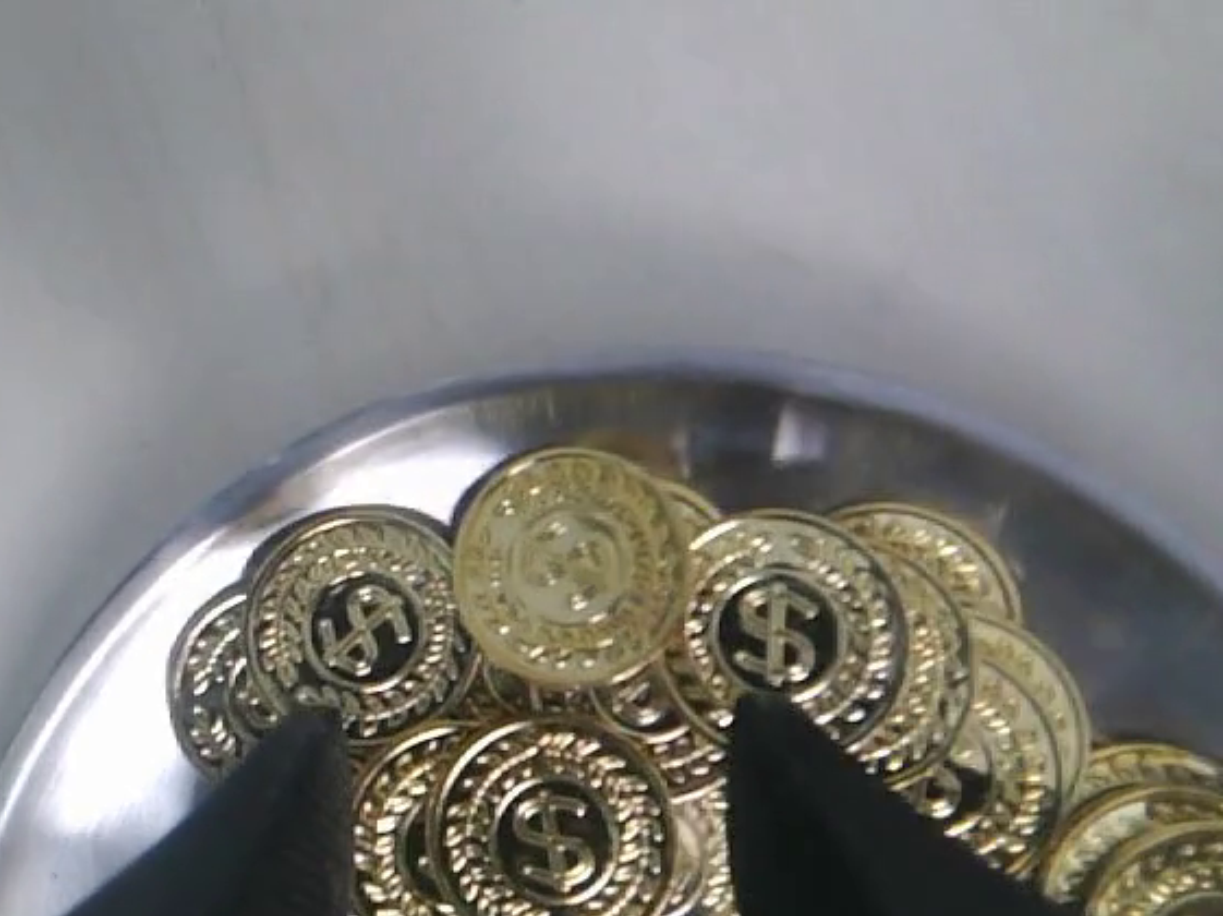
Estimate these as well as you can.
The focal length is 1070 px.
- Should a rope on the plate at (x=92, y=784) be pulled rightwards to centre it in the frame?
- yes
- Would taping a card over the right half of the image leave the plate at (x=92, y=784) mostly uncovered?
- yes
